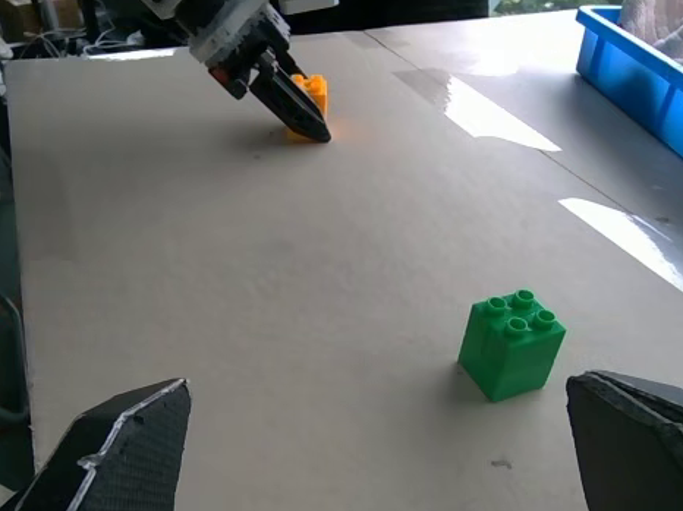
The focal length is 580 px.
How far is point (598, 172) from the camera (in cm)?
43.2
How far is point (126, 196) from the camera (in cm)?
37.9
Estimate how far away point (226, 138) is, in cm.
44.0
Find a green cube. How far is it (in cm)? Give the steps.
Pixel: (513, 337)
Edge pixels: (473, 380), (545, 308)
Apparent size = sqrt((545 - 473)^2 + (380 - 308)^2) = 102 px
Physical size: about 4.6 cm
Depth = focal length * physical size / apparent size = 580 * 4.6 / 102 = 26.2 cm
